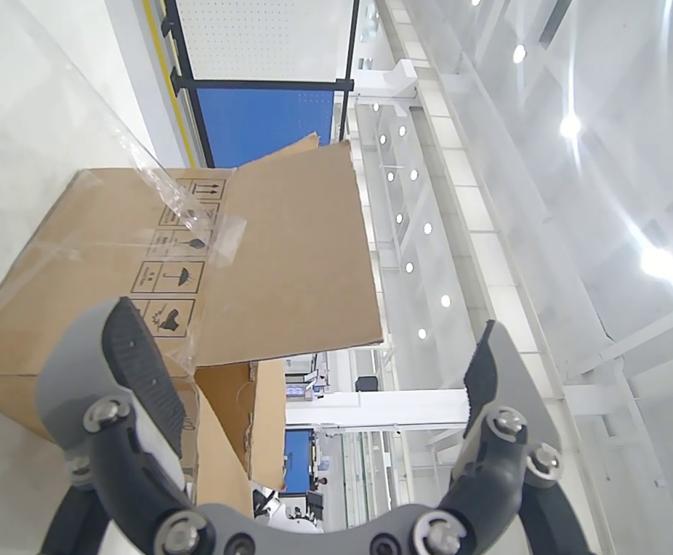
farthest of point (570, 384) and the side wall at (80, 273) = point (570, 384)
depth of point (573, 8) = 20.3 feet
further back: point (669, 439) or point (584, 391) = point (584, 391)
distance point (584, 391) to the side wall at (80, 273) = 26.1 feet
point (648, 527) distance from lens = 17.1 feet
